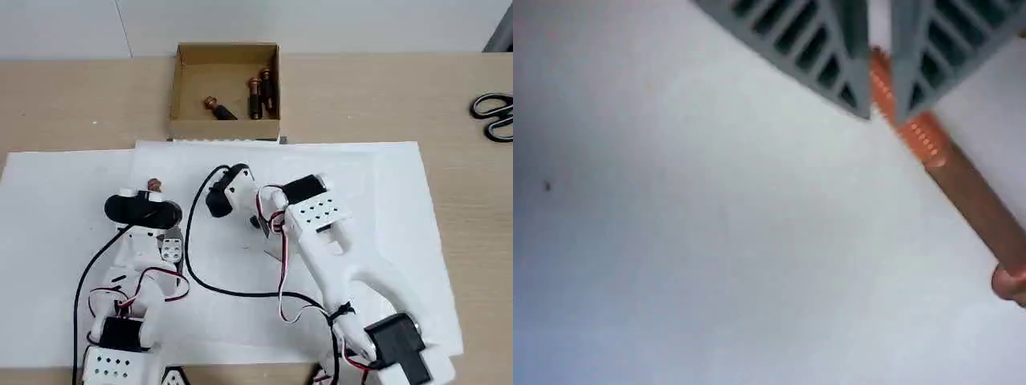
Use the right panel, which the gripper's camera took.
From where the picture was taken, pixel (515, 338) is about 16 centimeters away.
